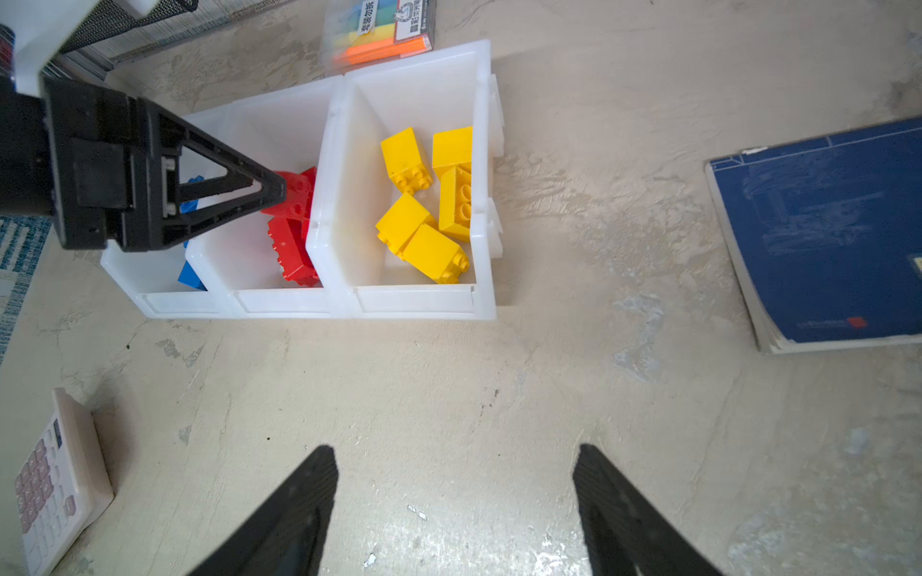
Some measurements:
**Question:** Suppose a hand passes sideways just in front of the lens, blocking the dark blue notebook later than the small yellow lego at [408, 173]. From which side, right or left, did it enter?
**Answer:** Left.

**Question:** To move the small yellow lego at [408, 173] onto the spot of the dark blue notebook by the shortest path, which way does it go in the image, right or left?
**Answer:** Right.

